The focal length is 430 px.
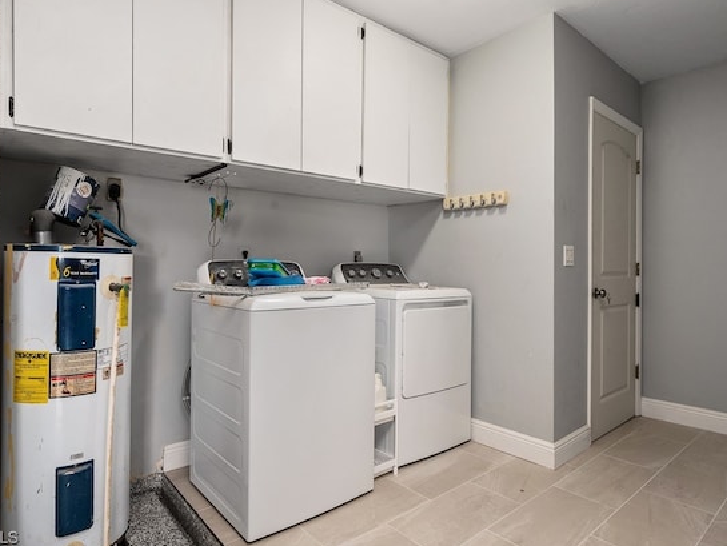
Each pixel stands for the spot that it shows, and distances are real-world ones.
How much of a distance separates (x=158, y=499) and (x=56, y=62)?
6.45 feet

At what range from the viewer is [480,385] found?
274 cm

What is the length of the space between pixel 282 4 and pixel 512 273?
6.21 ft

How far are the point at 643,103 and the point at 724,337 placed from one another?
1.81 metres

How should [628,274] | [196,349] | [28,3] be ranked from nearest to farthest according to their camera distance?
[28,3] < [196,349] < [628,274]

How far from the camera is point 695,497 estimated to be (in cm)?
210

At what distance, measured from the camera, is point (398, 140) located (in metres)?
2.61

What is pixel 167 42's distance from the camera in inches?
68.0

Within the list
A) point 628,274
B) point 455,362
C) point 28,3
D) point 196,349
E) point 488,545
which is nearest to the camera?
point 28,3

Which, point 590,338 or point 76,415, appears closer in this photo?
point 76,415

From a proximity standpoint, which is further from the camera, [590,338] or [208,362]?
[590,338]

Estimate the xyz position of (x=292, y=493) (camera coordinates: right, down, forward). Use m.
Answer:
(-0.29, 0.90, 1.76)

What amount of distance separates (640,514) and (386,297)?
59.1 inches

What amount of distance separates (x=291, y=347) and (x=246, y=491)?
57cm

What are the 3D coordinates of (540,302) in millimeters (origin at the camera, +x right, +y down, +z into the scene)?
(998, 165, 2446)

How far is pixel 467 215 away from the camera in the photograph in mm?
2823

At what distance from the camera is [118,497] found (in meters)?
1.71

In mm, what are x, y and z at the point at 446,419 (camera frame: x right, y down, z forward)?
(485, 864, 2547)

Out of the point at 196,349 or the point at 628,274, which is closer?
the point at 196,349

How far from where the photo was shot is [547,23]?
2.41 metres

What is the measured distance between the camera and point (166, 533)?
1826mm

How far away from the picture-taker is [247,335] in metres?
1.66

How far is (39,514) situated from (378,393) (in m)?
1.45
